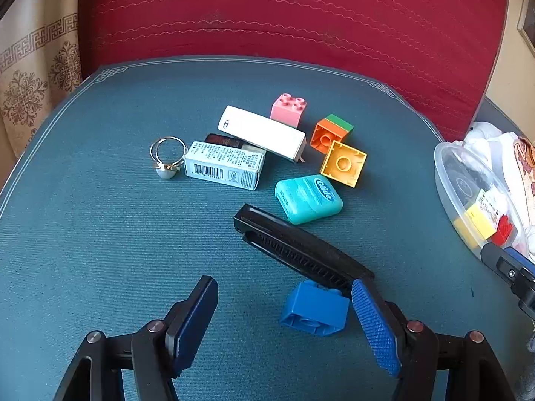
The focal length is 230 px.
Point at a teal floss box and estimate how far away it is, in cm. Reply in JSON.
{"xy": [308, 199], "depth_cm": 18.3}
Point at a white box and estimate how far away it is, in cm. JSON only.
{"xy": [262, 133], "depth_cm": 18.8}
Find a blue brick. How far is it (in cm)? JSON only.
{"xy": [314, 308], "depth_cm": 11.8}
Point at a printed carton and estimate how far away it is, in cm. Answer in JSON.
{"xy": [225, 165], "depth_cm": 17.7}
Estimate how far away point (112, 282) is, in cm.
12.4
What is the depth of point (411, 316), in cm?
15.6
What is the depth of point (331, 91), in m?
0.39
